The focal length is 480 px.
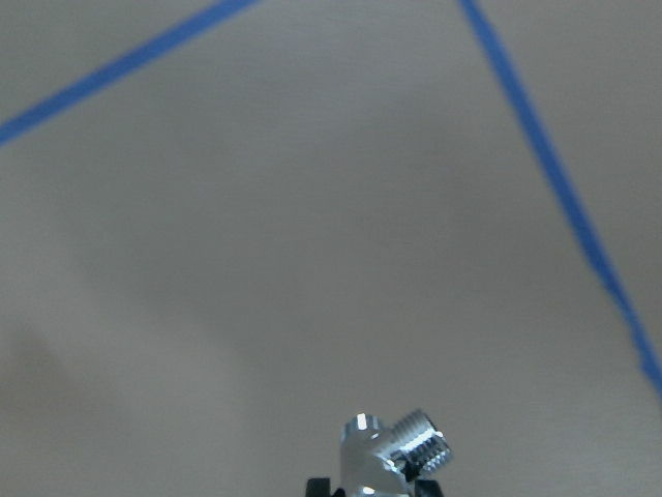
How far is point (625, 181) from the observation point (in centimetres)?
24.1

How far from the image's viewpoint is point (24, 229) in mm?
270

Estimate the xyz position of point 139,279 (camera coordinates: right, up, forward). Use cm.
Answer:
(-10.7, -1.8, 26.7)

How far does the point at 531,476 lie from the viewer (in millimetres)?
255

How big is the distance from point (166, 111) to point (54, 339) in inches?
5.71

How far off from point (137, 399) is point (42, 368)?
0.059m

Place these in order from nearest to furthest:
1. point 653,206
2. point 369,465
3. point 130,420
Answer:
1. point 369,465
2. point 653,206
3. point 130,420

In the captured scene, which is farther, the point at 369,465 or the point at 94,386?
the point at 94,386

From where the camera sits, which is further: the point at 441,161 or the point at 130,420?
the point at 130,420

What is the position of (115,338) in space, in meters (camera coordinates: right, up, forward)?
(-0.122, -0.052, 0.270)

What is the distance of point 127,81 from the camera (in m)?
0.259

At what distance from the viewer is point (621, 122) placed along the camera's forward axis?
239 millimetres

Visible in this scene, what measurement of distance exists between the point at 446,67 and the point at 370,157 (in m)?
0.059

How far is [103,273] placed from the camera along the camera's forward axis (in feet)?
0.880

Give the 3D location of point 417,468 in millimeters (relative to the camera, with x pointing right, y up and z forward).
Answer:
(27, -71, 152)

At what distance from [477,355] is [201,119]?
0.638ft

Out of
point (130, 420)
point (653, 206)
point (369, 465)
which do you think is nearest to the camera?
point (369, 465)

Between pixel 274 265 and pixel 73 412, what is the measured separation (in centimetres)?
14.7

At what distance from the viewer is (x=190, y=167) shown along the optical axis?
26.0cm

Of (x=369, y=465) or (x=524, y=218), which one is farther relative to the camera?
(x=524, y=218)

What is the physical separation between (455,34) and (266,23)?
3.87 inches

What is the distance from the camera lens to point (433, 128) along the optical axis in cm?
24.8

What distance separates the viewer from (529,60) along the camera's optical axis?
0.790 ft
